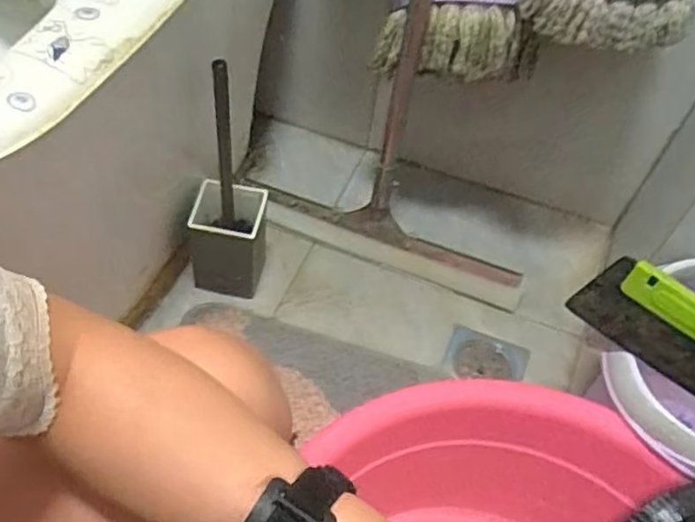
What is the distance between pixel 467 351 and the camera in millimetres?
935

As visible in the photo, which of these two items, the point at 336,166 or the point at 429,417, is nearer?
the point at 429,417

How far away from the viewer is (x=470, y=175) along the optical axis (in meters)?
1.12

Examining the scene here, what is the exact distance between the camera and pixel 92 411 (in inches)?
10.97

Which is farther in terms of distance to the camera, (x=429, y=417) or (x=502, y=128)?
(x=502, y=128)

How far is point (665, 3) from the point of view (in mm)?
728

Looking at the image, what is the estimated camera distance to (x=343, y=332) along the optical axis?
932 mm

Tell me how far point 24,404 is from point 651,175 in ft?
3.09

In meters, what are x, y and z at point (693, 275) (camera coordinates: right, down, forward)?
(0.368, 0.021, 0.768)

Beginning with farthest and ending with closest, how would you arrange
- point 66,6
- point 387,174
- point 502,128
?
point 502,128 > point 387,174 > point 66,6

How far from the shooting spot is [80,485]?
0.32 m

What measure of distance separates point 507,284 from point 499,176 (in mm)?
216

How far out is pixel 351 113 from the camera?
3.734ft

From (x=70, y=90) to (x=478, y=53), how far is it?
0.47 metres

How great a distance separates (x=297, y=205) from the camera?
1.02m

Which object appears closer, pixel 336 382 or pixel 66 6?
pixel 66 6

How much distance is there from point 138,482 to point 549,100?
82.4 centimetres

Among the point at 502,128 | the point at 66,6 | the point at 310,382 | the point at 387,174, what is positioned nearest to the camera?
the point at 66,6

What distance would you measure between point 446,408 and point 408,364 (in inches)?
10.31

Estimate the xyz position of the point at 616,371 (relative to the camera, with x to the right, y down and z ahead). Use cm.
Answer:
(26.0, 11.1, 67.4)

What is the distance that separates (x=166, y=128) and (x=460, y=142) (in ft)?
1.43

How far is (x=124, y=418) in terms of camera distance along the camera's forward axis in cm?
28.1

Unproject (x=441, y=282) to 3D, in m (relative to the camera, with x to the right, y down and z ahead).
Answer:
(0.133, 0.036, 0.990)
